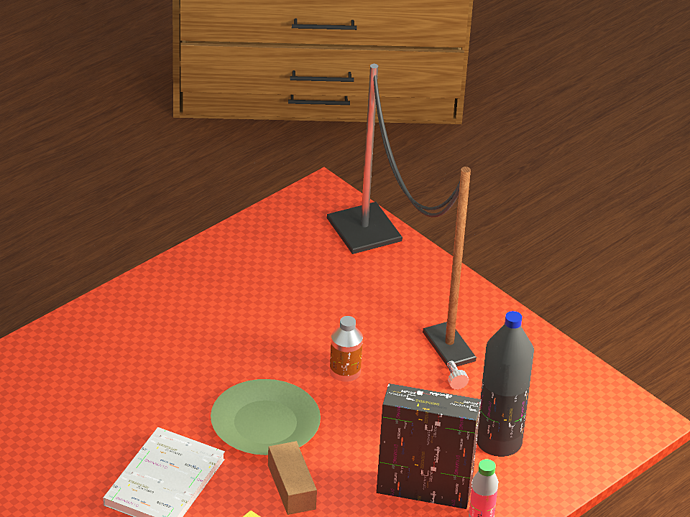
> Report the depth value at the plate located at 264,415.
Roughly 4.43 m
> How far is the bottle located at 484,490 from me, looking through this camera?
Roughly 4.17 m
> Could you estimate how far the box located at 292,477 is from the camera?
Roughly 4.24 m
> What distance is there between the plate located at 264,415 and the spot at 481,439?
Roughly 0.41 m
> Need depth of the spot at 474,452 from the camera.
Roughly 4.20 m
